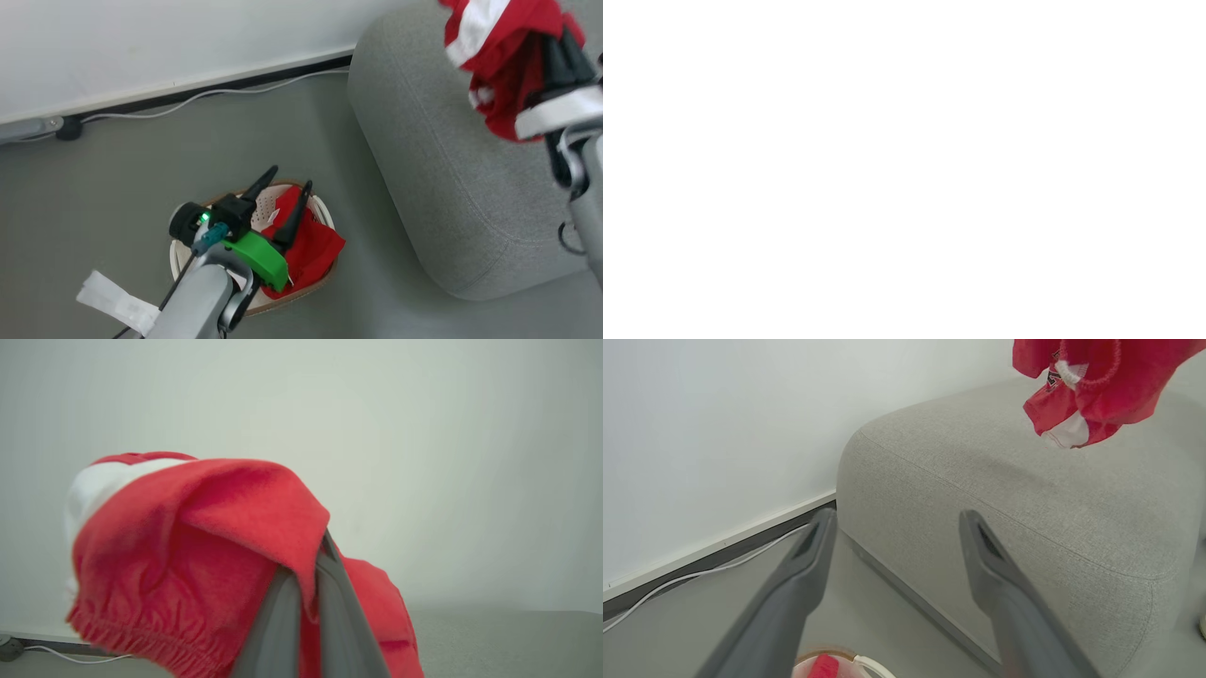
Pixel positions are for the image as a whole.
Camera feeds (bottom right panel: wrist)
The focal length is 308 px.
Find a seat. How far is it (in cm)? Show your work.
Location: (988, 474)
Edges: (837, 477), (1195, 548)
Span in pixels = sqrt((1195 - 837)**2 + (548 - 477)**2) = 365 px
Real span ~ 51.4 cm
Depth = focal length * real span / span in pixels = 308 * 51.4 / 365 = 43.4 cm
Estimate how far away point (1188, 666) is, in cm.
52.6
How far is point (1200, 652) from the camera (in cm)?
54.9
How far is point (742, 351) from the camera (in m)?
0.48
